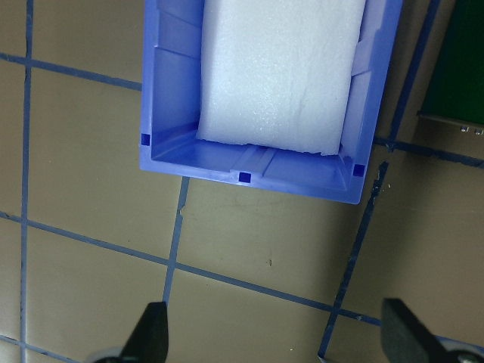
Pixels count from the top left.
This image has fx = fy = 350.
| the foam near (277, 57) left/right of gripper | right |
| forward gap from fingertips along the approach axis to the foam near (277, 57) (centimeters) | 24.0 |
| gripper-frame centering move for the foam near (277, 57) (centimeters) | right: 2.4, up: 17.0 |
